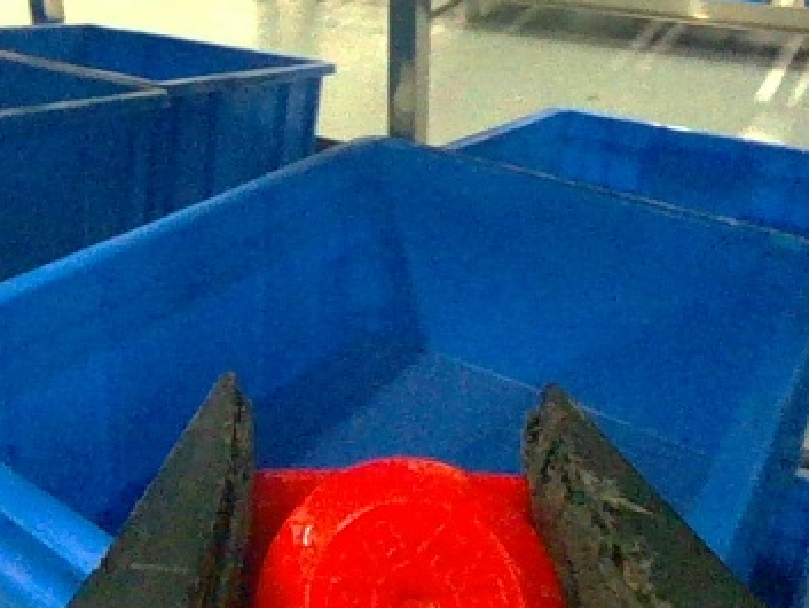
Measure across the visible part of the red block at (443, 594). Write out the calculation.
Physical span ~ 2.6 cm
Endpoints: (253, 594), (562, 594)
Apparent span = 562 - 253 = 309 px
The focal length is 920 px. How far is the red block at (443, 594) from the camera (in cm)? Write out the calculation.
Depth = focal length * physical span / apparent span = 920 * 2.6 / 309 = 7.7 cm
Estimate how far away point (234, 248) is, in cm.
57.6
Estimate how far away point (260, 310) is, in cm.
61.5
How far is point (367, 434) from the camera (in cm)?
62.1
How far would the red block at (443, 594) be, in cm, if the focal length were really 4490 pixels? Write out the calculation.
Depth = focal length * physical span / apparent span = 4490 * 2.6 / 309 = 37.8 cm
